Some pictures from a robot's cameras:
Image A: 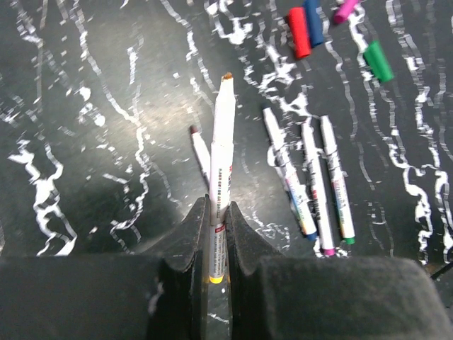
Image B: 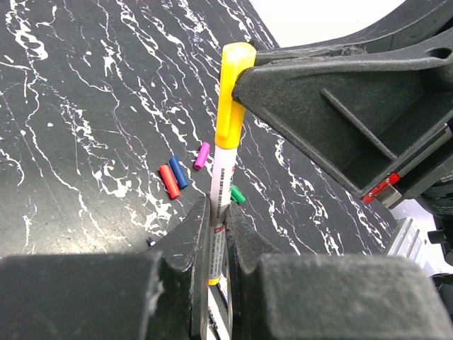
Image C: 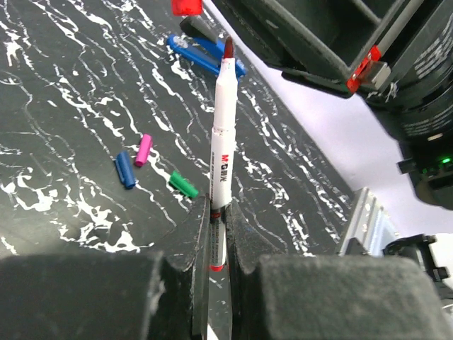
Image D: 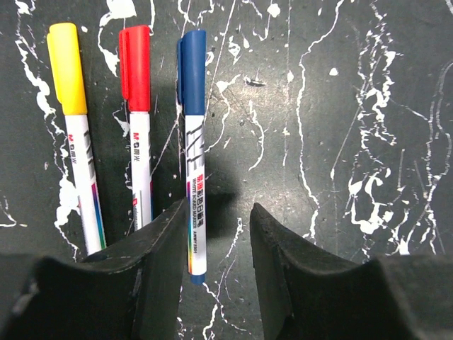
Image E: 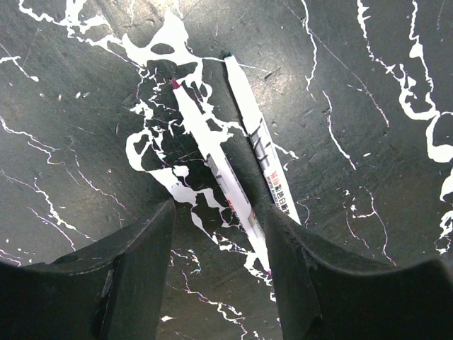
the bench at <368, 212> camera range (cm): 17.9
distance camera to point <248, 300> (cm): 19.6
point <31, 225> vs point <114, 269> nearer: point <114, 269>
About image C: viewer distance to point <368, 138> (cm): 62.2
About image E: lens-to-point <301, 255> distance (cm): 8.2
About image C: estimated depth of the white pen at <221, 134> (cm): 11.3
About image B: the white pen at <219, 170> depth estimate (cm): 12.7
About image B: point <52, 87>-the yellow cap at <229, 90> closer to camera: yellow cap at <229, 90>
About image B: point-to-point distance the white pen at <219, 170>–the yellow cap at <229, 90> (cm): 3.7
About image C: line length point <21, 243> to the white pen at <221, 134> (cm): 21.7
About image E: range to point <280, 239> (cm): 11.0
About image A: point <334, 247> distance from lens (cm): 27.6
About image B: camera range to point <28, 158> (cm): 27.1
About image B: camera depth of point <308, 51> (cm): 11.7
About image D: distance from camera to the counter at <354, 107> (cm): 16.7
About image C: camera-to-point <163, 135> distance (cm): 37.8
